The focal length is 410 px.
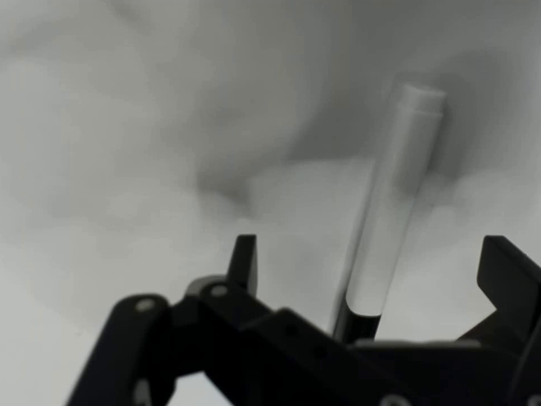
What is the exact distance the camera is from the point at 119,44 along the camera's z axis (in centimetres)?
15.1

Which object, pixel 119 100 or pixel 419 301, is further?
pixel 419 301

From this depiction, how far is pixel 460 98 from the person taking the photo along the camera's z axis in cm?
16.8

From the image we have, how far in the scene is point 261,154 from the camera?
175 millimetres

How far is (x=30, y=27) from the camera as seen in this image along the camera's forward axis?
0.147 metres

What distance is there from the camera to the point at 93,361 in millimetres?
90

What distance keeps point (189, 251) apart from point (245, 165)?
51 mm

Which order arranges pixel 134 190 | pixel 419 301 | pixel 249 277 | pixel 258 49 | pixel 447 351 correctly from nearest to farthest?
pixel 447 351
pixel 249 277
pixel 258 49
pixel 134 190
pixel 419 301

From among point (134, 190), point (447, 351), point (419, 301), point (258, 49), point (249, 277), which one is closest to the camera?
point (447, 351)

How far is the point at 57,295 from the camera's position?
204 mm

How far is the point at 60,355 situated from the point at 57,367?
1.0 centimetres

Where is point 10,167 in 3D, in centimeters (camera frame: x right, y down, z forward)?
(-10.4, -1.4, 17.1)

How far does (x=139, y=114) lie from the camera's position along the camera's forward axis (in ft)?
0.537

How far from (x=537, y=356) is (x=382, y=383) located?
3.4cm

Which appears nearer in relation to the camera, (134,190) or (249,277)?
(249,277)

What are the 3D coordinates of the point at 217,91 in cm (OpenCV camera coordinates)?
(-2.0, -4.3, 16.1)

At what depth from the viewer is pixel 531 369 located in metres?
0.075

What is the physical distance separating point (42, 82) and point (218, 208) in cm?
8.2

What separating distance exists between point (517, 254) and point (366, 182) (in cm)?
6.9

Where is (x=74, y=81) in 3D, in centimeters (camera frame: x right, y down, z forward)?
(-7.2, -4.5, 15.6)

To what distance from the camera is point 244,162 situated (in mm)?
176

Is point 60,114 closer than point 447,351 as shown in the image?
No

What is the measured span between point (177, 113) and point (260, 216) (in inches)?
2.28
